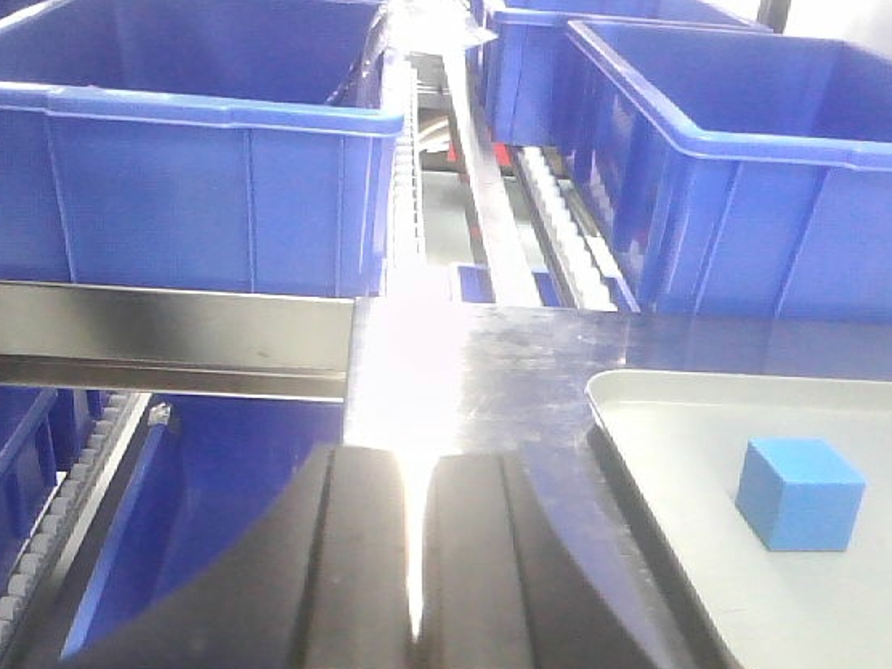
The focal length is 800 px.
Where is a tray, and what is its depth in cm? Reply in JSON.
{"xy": [671, 414], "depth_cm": 45.4}
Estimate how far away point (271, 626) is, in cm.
7.6
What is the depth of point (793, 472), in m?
0.337
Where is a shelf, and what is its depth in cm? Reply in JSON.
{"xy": [127, 336], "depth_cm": 61.4}
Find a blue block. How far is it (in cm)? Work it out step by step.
Position in the image: (799, 490)
Edge pixels: (798, 550), (802, 438)
Size in pixels = √((802 − 798)² + (550 − 438)²) = 112 px
Physical size ≈ 4.8 cm
Distance = focal length × physical size ÷ size in pixels = 800 × 4.8 ÷ 112 = 34.3 cm
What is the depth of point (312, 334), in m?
0.639
